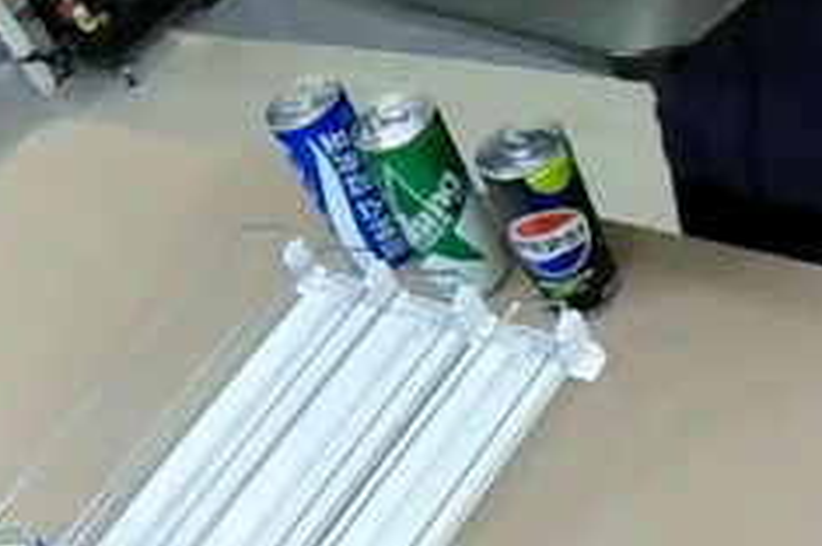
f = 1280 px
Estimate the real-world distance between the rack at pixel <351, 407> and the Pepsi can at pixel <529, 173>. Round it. About 7in.
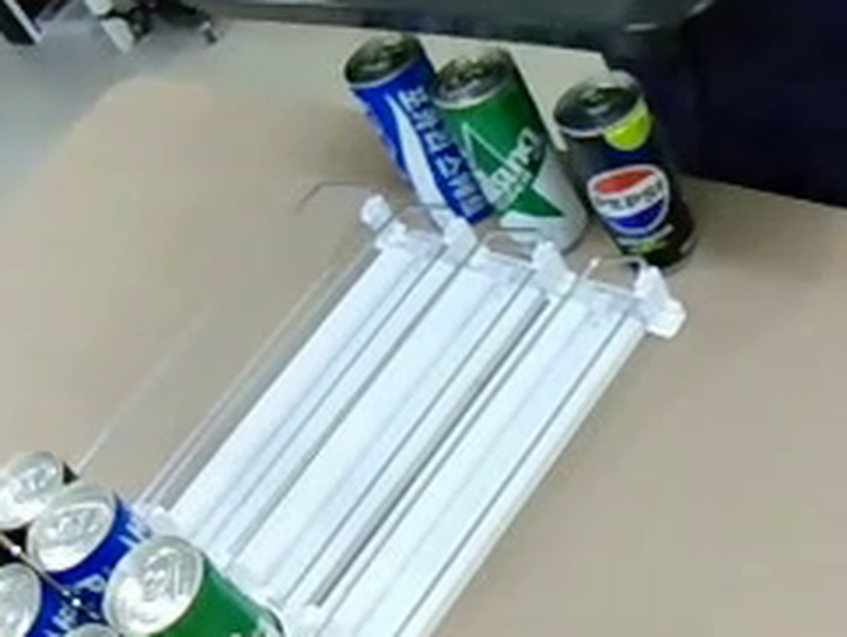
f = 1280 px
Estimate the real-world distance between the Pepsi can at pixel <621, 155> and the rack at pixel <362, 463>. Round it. About 9in.
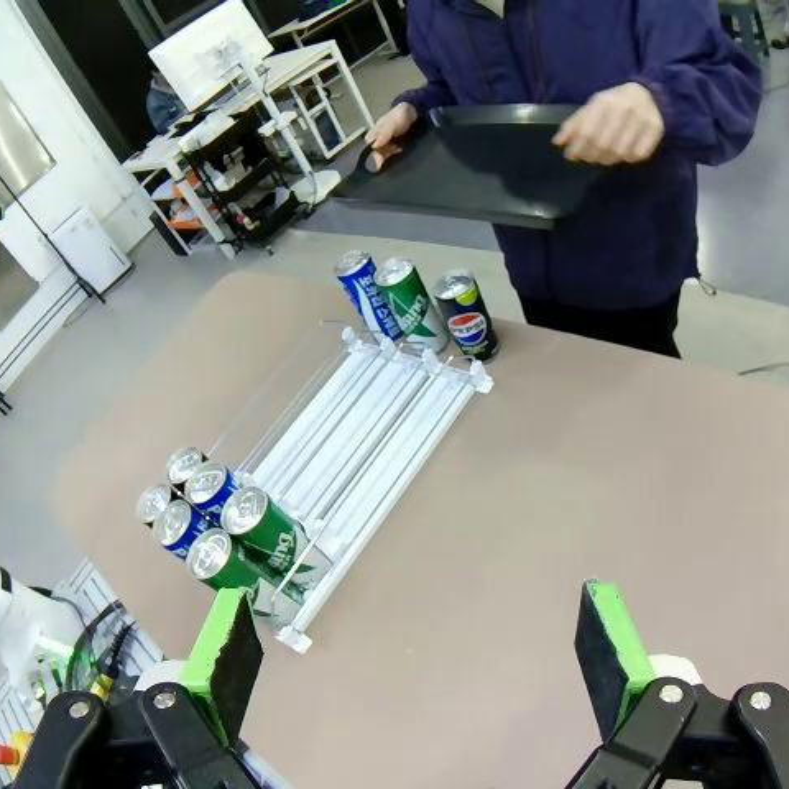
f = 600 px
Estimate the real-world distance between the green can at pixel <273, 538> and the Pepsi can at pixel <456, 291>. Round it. About 13in.
